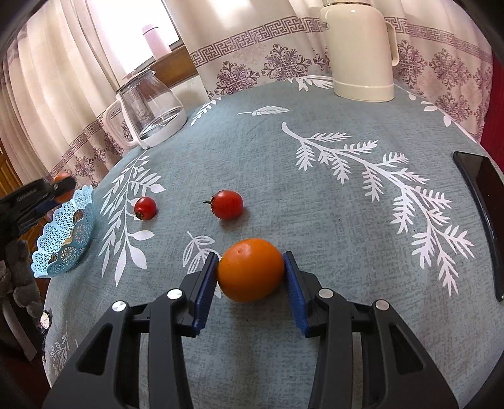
<question>Is the width of the orange @ (251,267) too great for fingers that open to 5 cm?</question>
<answer>Nope</answer>
<question>To bring the smaller tomato @ (146,209) to the orange @ (251,267), should the robot move it toward the left or the right side of the image?</question>
<answer>Right</answer>
<question>To reach where the orange @ (251,267) sits, must the smaller tomato @ (146,209) move closer to the camera or farther from the camera?</question>
<answer>Closer</answer>
